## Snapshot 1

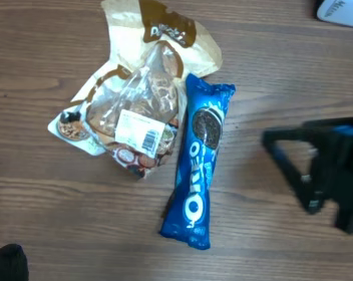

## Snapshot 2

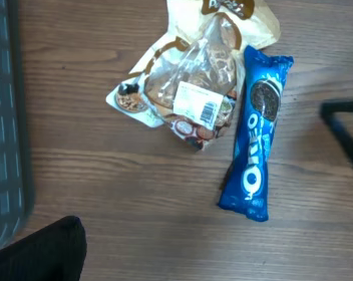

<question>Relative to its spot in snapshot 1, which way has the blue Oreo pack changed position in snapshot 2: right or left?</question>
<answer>right</answer>
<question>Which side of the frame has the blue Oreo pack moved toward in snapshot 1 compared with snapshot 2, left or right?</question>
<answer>left</answer>
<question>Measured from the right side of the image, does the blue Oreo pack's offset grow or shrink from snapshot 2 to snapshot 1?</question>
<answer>grow</answer>
